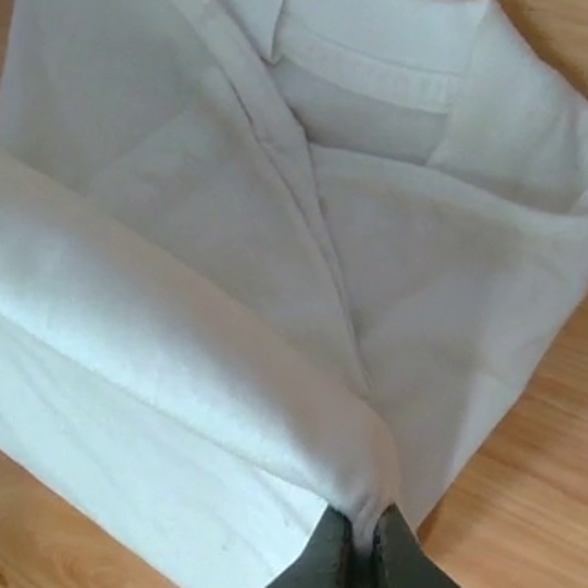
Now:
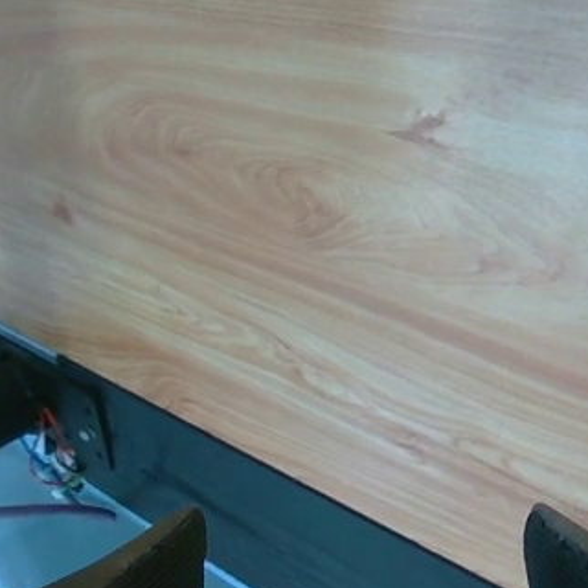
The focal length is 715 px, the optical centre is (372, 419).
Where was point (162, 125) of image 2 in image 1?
[128, 587]
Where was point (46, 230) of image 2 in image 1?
out of view
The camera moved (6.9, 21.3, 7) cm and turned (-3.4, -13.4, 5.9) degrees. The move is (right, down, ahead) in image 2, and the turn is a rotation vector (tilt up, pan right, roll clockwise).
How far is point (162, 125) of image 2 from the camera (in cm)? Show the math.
Match in image 1: (128, 587)
Lens distortion: small
Without the rotation = (128, 587) rotated by (3.4, 13.4, -5.9) degrees = (321, 550)
Shift in y = 550 - 125 = 425 px
Pixels from centre = 550 - 419 = 131 px
Depth = (focal length * move down - pixels from centre * move ahead) / shift = (715 * 21.3 - 131 * 7) / 425 = (15229.5 - 917) / 425 = 14312.5 / 425 = 33.7 cm
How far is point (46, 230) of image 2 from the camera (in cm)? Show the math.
Match in image 1: out of view, so can't triangulate
Depth by eye ≈ 44.1 cm
